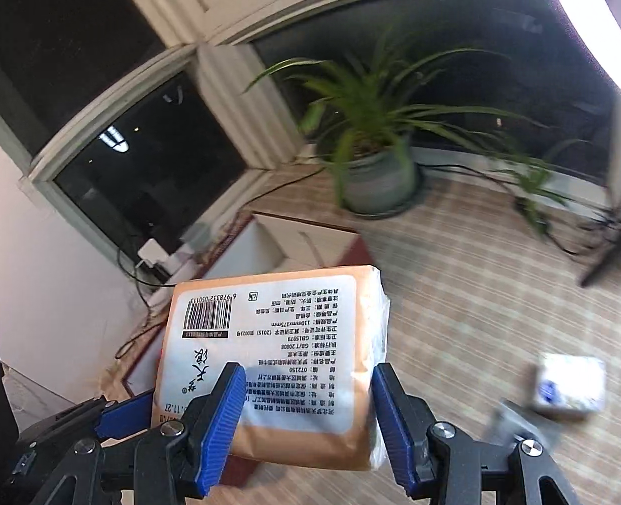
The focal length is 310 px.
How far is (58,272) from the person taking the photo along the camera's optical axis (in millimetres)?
430

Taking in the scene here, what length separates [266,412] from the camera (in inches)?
4.36

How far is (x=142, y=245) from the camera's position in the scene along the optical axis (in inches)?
23.25

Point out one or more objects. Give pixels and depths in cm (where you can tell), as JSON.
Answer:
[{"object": "small white tissue pack", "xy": [570, 385]}, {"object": "open red box", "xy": [305, 242], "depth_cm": 43.2}, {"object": "orange tissue pack", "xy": [275, 333], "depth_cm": 12.5}, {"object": "grey sachet", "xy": [520, 425], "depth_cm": 20.9}, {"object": "potted plant", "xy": [375, 177], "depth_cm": 43.1}]

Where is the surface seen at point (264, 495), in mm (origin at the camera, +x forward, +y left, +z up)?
(267, 52, -271)

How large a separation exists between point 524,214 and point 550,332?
0.19 meters

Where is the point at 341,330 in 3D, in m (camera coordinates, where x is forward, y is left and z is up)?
(0.118, -0.012, -0.030)

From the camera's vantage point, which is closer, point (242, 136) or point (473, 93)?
point (473, 93)

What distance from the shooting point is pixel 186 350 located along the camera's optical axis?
0.14 meters

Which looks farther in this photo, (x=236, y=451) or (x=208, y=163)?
(x=208, y=163)

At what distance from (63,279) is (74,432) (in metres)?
0.47

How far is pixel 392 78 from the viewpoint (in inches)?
15.37

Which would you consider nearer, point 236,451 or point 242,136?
point 236,451

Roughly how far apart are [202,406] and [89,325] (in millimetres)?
584

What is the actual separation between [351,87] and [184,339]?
1.269 ft

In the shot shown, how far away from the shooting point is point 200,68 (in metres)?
0.56

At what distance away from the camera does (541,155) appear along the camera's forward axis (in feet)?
1.12

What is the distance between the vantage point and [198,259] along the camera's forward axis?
0.62m
